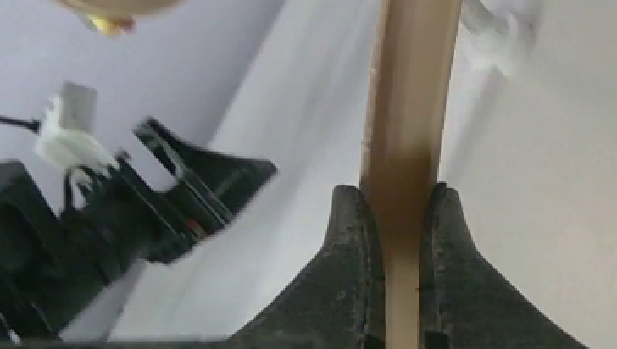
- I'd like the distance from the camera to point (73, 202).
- 591 millimeters.
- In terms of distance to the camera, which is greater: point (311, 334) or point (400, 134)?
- Point (400, 134).
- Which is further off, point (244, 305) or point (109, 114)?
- Point (109, 114).
